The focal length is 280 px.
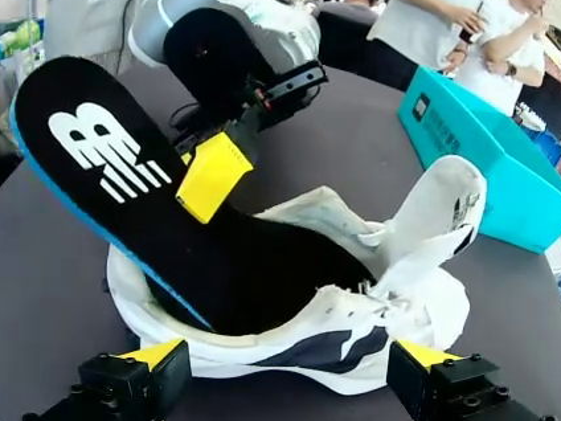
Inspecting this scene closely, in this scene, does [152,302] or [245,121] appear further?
[245,121]

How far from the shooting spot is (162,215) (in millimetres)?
113

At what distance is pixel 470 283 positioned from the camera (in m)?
0.288

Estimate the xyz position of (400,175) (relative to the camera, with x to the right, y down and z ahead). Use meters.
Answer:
(0.188, -0.059, 0.411)

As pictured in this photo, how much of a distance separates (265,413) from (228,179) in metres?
0.164

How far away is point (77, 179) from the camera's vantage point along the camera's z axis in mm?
78

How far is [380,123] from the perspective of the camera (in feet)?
1.747

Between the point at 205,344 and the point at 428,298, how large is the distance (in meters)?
0.147

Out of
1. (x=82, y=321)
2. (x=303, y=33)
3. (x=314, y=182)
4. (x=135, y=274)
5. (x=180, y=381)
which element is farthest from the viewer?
(x=314, y=182)

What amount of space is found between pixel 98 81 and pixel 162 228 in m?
0.074

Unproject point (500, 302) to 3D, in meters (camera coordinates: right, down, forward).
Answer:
(0.301, 0.116, 0.276)

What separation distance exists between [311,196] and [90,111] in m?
0.120

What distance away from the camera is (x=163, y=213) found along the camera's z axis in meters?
0.114

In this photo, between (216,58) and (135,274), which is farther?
(216,58)

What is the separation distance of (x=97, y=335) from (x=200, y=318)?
0.132 m

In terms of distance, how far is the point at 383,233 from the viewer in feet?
0.536

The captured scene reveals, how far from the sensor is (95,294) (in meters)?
0.195

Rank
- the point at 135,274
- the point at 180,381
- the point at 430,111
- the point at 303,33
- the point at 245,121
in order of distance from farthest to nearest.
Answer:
the point at 430,111 > the point at 303,33 > the point at 245,121 > the point at 135,274 > the point at 180,381

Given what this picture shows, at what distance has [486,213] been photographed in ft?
1.085

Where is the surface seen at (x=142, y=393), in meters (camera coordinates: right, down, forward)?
(-0.041, 0.051, 0.060)

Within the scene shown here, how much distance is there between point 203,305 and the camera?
0.394 ft

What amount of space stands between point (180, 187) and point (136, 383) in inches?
3.45

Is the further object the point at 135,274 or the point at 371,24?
the point at 371,24
